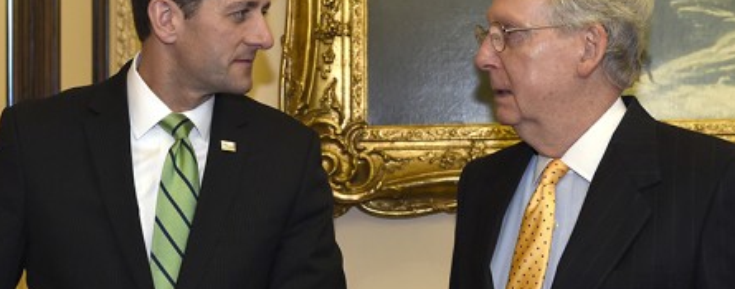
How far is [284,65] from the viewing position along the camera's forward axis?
4191 mm

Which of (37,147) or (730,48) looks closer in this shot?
(37,147)

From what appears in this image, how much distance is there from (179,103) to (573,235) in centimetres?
94

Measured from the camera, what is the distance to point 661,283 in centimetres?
242

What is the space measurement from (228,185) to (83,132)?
0.34 meters

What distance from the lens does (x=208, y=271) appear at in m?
2.74

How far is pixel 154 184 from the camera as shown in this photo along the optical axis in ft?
9.27

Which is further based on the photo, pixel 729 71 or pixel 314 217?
pixel 729 71

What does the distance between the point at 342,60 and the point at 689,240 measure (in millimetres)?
1906

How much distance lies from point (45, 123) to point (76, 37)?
7.60 feet

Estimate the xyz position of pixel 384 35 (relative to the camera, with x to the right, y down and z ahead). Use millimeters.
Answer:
(52, -342, 4150)

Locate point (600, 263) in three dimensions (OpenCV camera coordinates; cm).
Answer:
(43, 22, 243)

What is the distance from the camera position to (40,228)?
109 inches

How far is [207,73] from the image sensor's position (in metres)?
2.89

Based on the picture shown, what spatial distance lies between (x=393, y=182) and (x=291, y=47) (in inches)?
21.2

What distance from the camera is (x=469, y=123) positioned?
13.6 ft

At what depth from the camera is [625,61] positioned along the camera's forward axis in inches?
105

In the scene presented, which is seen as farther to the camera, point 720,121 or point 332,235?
point 720,121

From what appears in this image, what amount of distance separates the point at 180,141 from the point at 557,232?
0.84m

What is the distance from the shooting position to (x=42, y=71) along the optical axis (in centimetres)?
515

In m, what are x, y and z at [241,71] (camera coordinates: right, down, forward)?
(-0.28, -0.16, 2.91)
